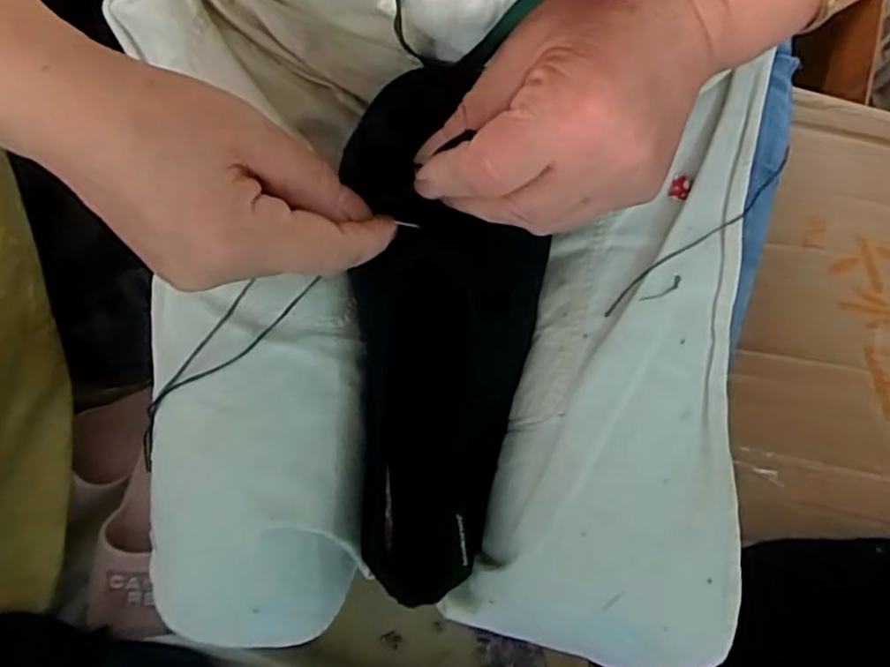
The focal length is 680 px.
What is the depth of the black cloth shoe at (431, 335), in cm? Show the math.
Edge pixels: (431, 64), (458, 585)
Actual size across the view ≈ 24.6 cm
Apparent size = √((458 - 431)² + (585 - 64)²) = 522 px
Depth = focal length · actual size / apparent size = 680 · 24.6 / 522 = 32.0 cm
